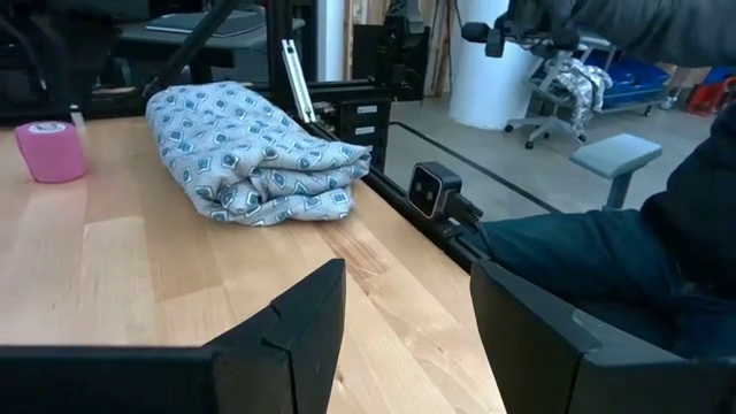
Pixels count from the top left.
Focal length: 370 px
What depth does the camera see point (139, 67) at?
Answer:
840 millimeters
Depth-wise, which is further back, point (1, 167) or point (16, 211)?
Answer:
Point (1, 167)
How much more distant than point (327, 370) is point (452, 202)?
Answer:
275 millimeters
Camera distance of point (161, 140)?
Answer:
424 millimeters
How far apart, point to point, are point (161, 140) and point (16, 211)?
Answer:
145 millimeters
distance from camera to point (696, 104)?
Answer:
3614 millimeters
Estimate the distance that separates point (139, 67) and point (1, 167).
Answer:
527 millimeters
